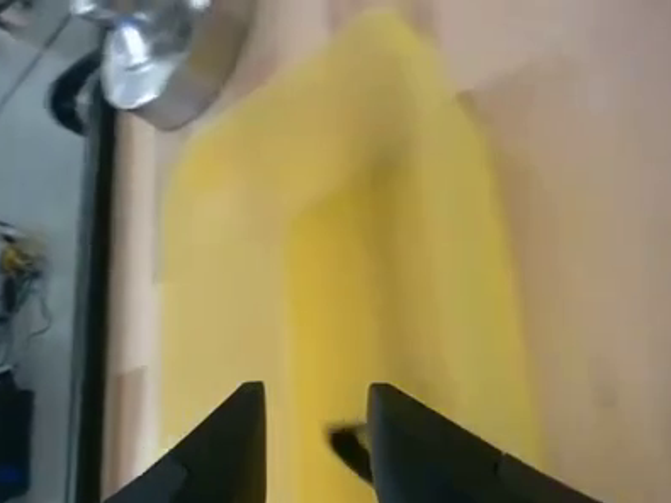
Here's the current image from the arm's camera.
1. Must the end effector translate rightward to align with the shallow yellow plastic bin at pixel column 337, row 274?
Yes
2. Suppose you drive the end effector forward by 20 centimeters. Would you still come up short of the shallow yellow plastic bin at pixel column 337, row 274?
No
